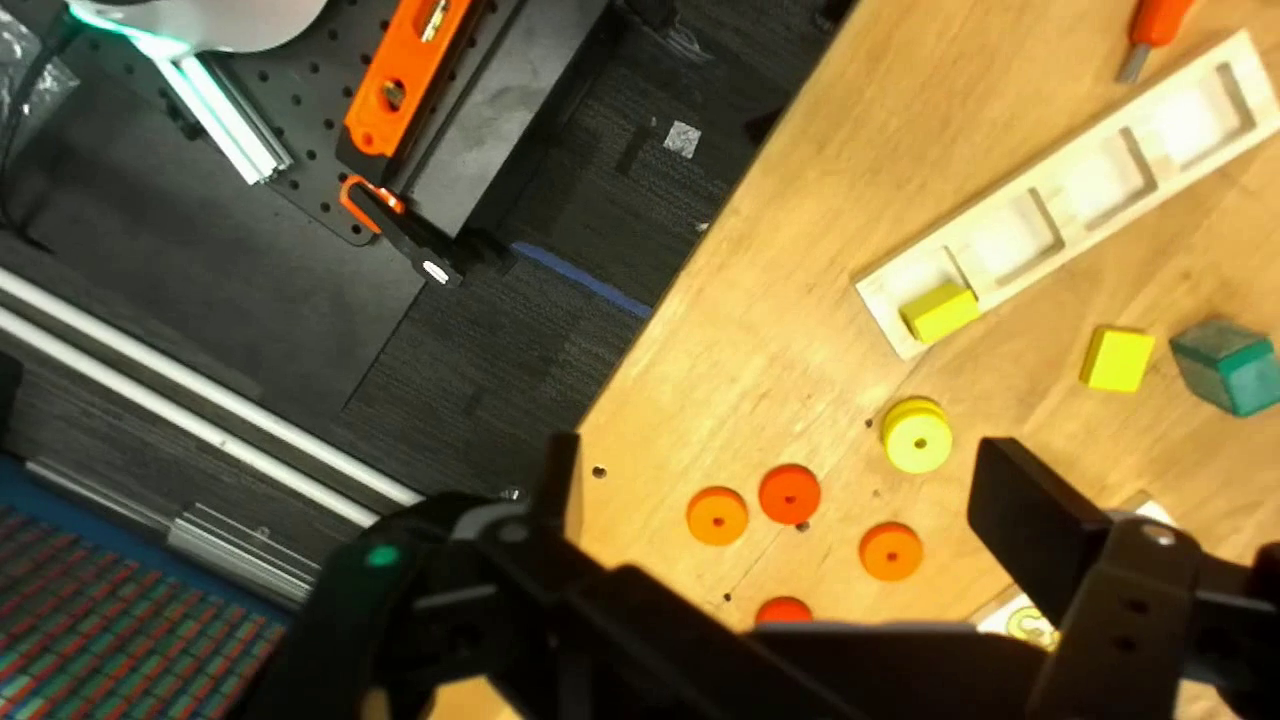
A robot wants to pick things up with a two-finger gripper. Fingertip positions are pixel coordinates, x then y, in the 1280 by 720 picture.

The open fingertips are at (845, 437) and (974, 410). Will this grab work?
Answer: Yes

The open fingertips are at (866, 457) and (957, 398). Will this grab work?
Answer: Yes

